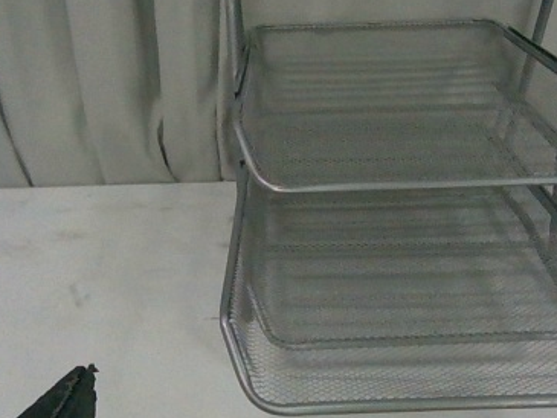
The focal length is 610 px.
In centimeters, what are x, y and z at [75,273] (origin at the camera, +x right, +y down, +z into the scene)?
(-19.9, 6.4, 59.0)

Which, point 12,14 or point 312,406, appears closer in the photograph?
point 312,406

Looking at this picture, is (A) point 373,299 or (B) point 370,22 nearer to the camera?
(A) point 373,299

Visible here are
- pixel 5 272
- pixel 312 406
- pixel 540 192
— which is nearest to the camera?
pixel 312 406

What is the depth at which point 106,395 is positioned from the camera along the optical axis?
0.45 m

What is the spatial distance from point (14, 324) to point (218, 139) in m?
0.31

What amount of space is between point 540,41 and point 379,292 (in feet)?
1.09

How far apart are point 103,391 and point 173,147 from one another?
333mm

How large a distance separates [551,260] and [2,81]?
0.59 metres

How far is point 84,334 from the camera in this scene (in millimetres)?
514

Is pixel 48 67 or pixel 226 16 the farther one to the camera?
pixel 48 67

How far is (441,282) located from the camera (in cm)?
56.4

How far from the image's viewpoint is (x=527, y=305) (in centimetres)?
53.8

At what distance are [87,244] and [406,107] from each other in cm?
39.1

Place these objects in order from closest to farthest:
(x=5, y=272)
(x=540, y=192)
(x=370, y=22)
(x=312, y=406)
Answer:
(x=312, y=406) < (x=540, y=192) < (x=5, y=272) < (x=370, y=22)

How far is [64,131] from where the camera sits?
70.8 centimetres

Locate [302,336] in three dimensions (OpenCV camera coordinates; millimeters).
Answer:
(20, 107, 508)

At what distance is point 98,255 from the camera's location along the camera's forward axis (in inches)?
24.34

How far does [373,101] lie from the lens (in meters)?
0.71

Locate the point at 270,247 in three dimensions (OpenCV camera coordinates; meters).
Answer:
(-0.008, 0.041, 0.628)

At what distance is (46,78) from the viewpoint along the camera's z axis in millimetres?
677

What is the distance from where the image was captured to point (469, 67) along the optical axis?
693 mm

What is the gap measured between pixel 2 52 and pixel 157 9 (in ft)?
0.59
